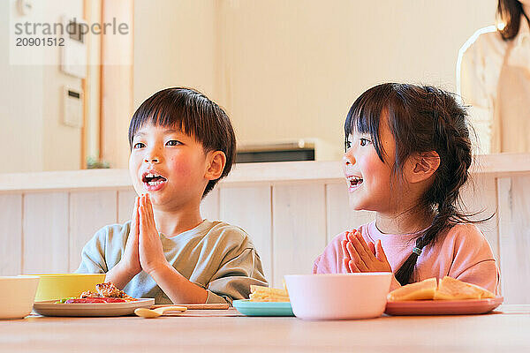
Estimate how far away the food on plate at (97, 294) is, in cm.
124.6
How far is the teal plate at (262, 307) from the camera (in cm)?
115.3
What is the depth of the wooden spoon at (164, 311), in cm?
116.3
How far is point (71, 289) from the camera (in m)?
1.300
